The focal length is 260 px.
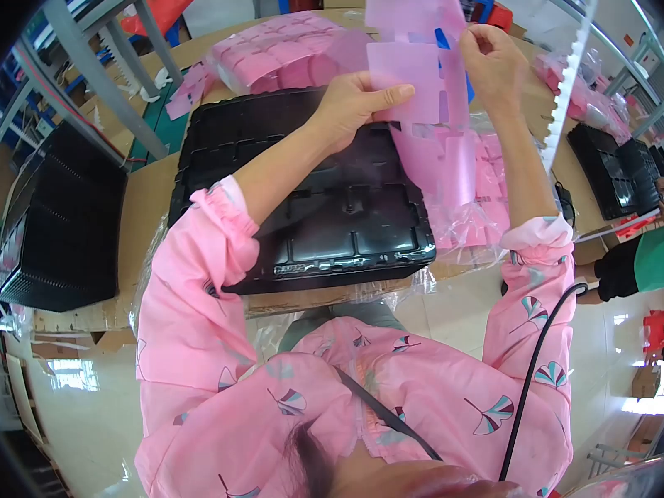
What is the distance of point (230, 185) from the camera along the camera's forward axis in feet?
0.71

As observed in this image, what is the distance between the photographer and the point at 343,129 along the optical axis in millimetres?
224

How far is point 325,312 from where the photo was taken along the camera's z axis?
2.043 ft

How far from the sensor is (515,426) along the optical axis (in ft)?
0.40

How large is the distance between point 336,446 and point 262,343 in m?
1.05

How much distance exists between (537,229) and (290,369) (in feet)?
0.97

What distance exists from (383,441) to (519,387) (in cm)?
12.8

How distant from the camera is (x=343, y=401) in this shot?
221 mm

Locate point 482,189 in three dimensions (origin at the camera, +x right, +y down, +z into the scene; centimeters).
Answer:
(30.0, -12.1, 43.4)

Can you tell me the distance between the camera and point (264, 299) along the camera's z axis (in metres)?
0.42

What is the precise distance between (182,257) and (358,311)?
46.8cm

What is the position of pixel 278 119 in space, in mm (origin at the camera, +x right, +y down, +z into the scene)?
(-95, -224, 394)

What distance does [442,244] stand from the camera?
0.35m

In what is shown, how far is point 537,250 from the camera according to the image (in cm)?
20.3

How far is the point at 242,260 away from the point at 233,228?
3.6 centimetres

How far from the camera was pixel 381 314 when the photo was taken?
0.60 meters

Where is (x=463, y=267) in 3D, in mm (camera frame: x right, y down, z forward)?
(252, 36, 442)
